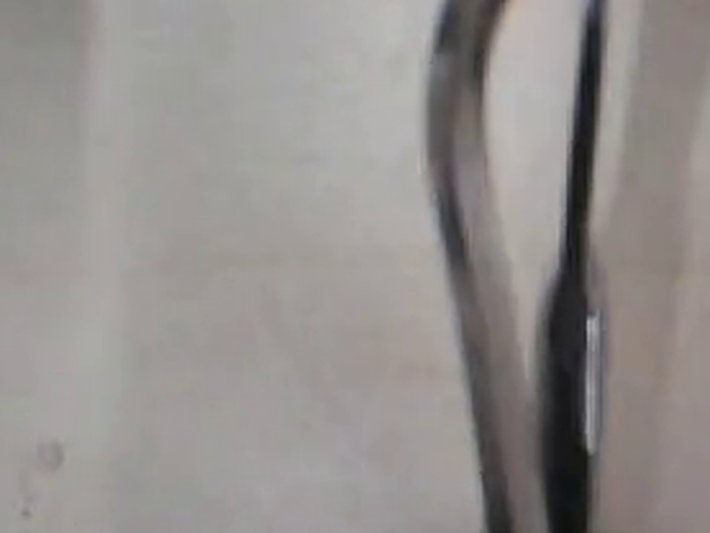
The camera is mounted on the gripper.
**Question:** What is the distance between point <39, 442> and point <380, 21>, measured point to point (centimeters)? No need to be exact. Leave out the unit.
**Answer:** 5

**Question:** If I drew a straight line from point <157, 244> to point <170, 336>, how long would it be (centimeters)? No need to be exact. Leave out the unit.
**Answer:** 1

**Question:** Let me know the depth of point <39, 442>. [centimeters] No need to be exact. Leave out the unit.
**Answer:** 13

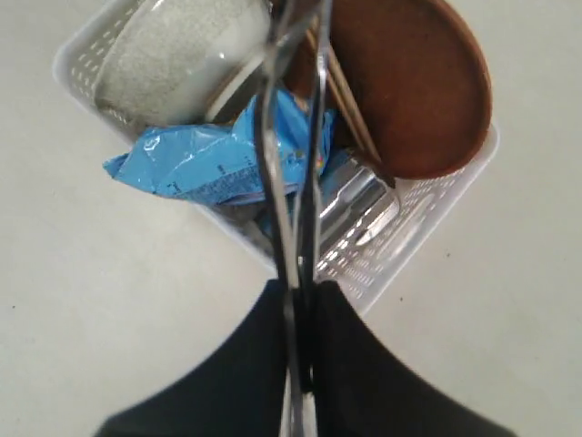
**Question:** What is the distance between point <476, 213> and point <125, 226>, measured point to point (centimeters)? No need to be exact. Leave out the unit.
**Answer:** 25

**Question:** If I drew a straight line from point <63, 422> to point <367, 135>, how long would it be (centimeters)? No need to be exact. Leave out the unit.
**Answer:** 27

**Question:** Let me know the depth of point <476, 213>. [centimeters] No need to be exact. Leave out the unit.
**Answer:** 33

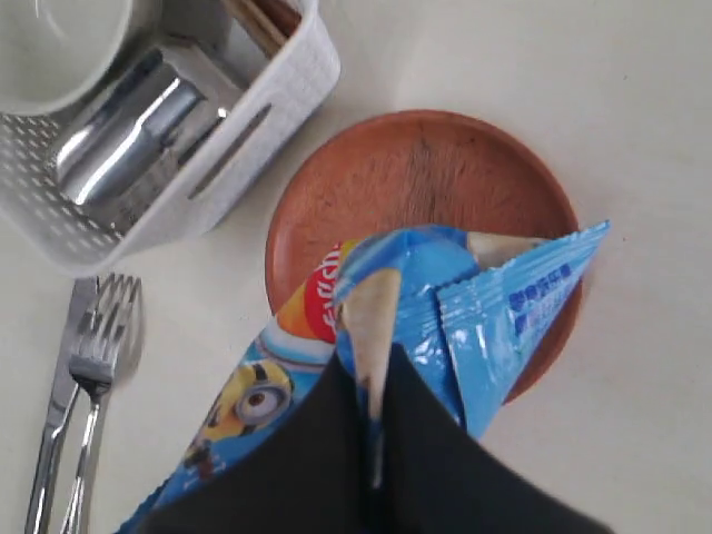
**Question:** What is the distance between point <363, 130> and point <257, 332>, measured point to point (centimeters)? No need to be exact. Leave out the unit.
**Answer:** 12

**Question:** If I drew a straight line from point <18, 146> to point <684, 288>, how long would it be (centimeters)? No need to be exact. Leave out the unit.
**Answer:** 30

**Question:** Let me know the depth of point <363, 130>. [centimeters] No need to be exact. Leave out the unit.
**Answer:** 26

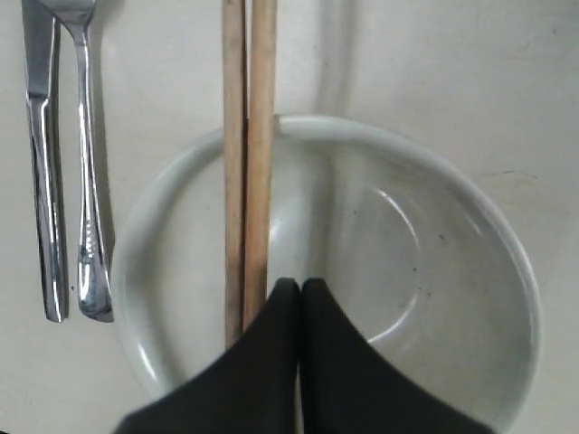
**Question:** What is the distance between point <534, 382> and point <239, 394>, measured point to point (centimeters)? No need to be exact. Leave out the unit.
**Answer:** 16

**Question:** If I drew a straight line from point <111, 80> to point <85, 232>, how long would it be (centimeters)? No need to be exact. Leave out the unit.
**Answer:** 7

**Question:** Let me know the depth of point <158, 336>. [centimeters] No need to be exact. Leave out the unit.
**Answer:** 16

